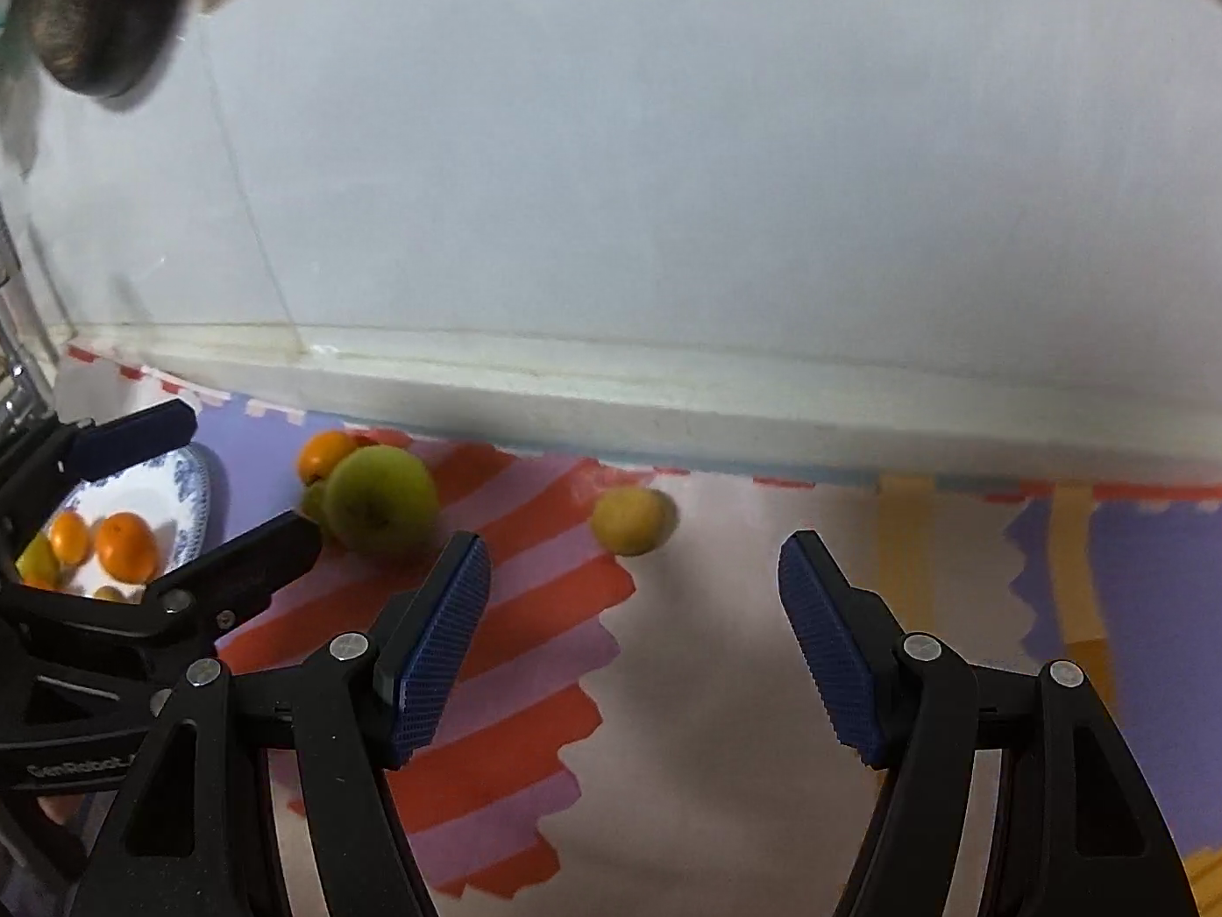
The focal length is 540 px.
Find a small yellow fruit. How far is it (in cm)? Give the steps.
Location: (632, 520)
Endpoints: (625, 557), (642, 487)
Apparent size = √((642 − 625)² + (557 − 487)²) = 72 px
Actual size ≈ 2.9 cm
Depth = focal length × actual size / apparent size = 540 × 2.9 / 72 = 21.8 cm
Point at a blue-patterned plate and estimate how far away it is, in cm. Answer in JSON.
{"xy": [194, 501], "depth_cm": 22.9}
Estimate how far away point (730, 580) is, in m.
0.20
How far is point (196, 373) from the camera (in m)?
0.30
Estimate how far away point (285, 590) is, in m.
0.20
